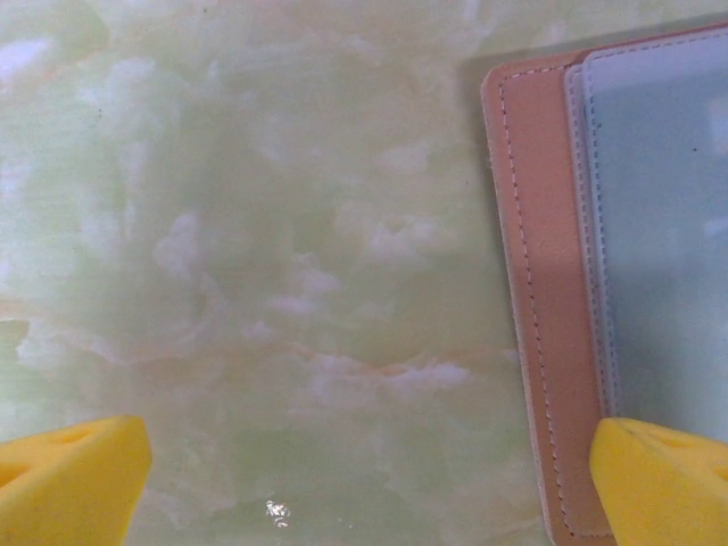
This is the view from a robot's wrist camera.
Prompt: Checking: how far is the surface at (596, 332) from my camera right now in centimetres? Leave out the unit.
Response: 9.1

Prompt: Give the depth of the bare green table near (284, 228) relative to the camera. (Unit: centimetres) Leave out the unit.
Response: 10.1

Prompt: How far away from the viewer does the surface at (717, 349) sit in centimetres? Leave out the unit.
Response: 8.8

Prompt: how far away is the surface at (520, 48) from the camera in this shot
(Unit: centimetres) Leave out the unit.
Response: 9.8

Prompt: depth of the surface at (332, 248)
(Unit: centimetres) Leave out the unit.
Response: 10.1

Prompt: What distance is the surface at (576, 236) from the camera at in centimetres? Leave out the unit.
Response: 9.0

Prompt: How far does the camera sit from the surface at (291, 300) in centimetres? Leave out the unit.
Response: 10.1

